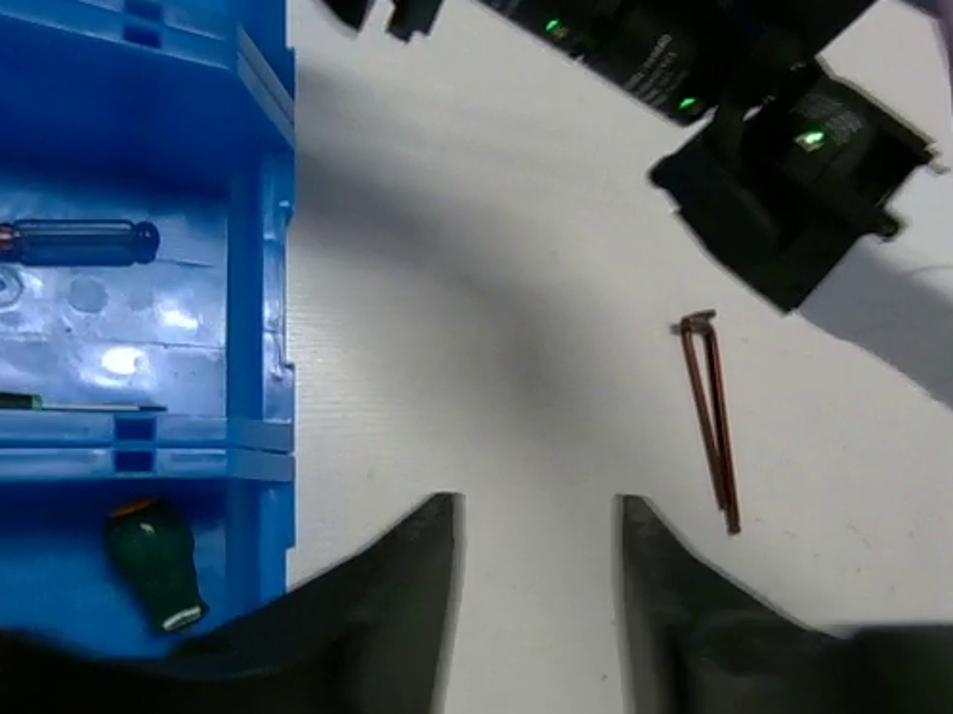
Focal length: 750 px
If the camera panned right, would the bin located at (254, 189)'s distance from the centre of the view grow?

Yes.

To keep the part of the bin located at (254, 189) in view, which half of the photo should you cover, the right or left?

Right.

